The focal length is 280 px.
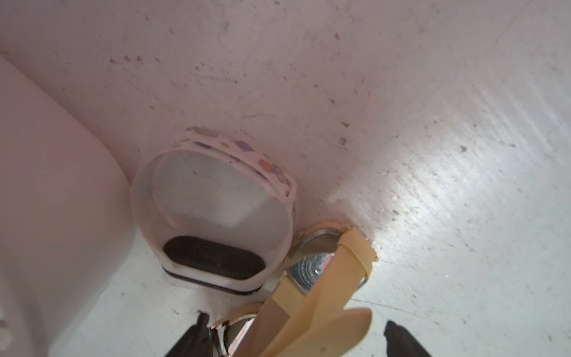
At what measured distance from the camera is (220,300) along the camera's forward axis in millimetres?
145

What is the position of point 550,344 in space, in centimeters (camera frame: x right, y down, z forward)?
(12.3, 7.2, 12.6)

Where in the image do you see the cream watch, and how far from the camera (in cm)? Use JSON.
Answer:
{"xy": [309, 327], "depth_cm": 8.8}

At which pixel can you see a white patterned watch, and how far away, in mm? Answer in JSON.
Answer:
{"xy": [212, 214], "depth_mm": 128}

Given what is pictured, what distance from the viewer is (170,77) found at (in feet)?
0.357

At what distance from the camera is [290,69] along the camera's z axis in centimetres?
10.2

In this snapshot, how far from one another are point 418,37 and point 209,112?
3.09 inches

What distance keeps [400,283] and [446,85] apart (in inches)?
3.18

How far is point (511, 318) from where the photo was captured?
0.124m

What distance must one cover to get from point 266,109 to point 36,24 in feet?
0.296

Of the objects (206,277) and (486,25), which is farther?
(206,277)

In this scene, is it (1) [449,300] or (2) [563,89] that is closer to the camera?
(2) [563,89]

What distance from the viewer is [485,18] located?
0.088 metres

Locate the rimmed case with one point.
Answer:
(234, 336)

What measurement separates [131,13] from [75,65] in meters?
0.031

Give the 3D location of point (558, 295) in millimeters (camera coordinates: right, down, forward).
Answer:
(118, 47, 117)

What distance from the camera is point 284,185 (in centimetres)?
11.5

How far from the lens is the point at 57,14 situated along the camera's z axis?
0.349 ft

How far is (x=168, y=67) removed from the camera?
0.108m
